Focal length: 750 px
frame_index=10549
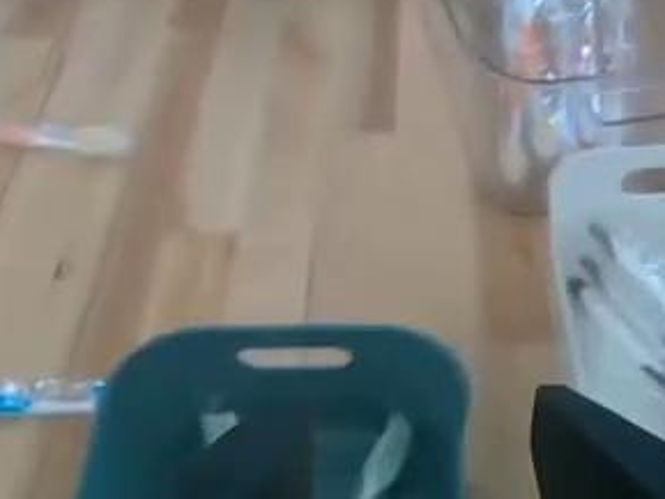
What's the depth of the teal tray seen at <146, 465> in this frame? Approximately 30.7 cm.
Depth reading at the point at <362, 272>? Approximately 41.6 cm.
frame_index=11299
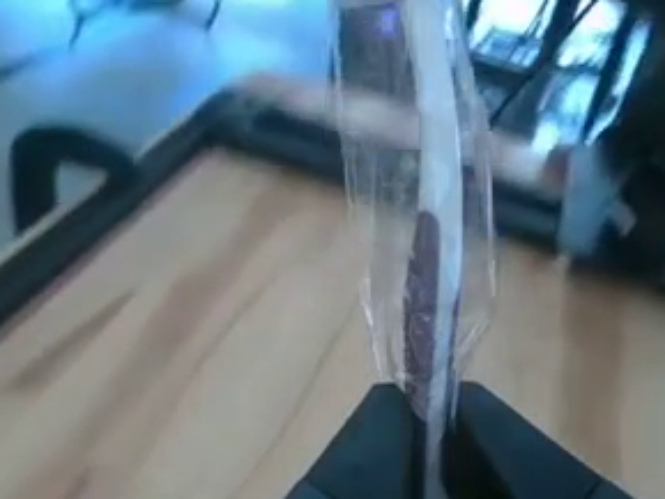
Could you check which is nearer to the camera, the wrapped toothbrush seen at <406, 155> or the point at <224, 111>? The wrapped toothbrush seen at <406, 155>.
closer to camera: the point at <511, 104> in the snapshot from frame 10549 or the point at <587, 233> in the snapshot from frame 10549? The point at <587, 233> in the snapshot from frame 10549.
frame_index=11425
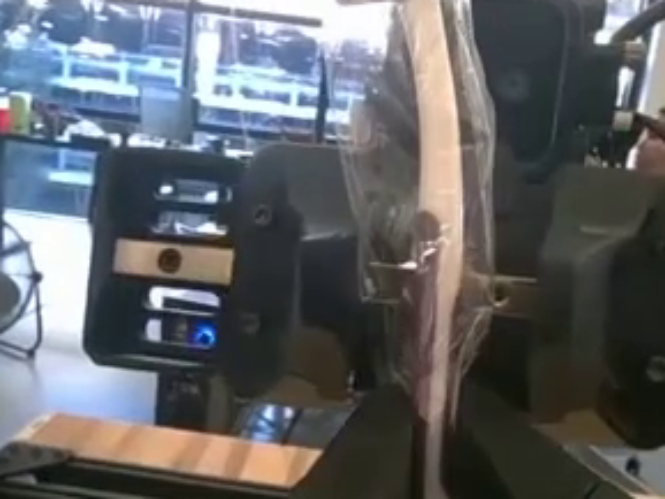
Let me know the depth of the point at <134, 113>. Approximately 435.4 cm.
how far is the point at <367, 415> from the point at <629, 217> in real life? Approximately 9.2 cm.
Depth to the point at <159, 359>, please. Approximately 19.3 cm.
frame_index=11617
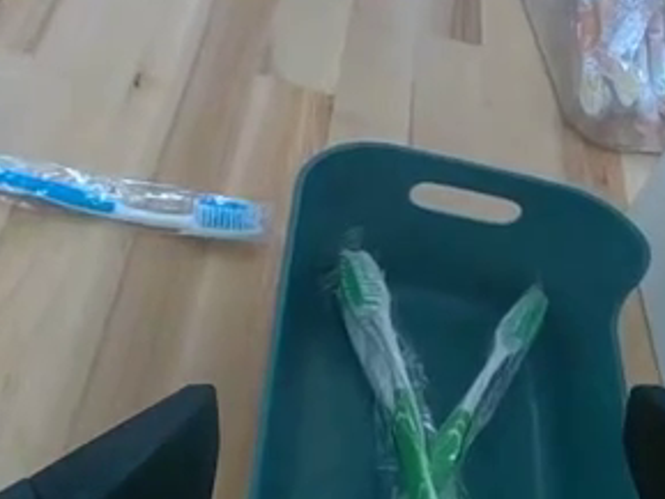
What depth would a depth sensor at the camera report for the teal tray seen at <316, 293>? Approximately 32.5 cm.
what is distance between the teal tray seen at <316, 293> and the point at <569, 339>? Approximately 11.2 cm.
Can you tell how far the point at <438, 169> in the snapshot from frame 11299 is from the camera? Approximately 10.3 cm.
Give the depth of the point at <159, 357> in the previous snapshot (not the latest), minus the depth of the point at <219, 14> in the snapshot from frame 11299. -323.7 cm.
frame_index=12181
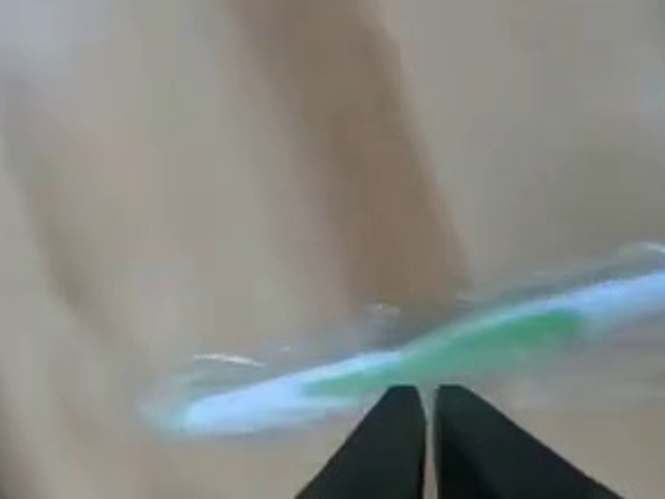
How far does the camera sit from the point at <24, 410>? Approximately 25.3 cm.
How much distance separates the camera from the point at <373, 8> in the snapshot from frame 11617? Approximately 47.9 cm.
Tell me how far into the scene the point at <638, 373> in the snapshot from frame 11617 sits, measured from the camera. Approximately 35.4 cm.
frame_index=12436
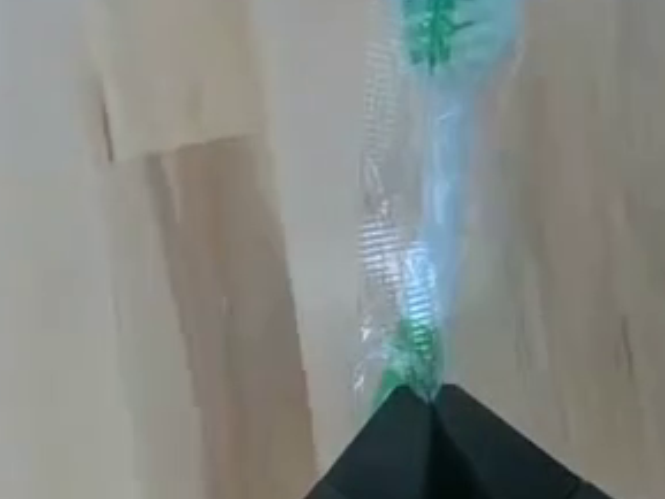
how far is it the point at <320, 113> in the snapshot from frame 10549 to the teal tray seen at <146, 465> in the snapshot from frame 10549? Approximately 27.0 cm.
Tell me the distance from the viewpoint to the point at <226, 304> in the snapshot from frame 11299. Approximately 48.2 cm.
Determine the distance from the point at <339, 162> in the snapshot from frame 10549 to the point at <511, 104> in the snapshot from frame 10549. Approximately 11.7 cm.
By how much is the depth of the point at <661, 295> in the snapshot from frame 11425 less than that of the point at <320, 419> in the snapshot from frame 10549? 18.4 cm.
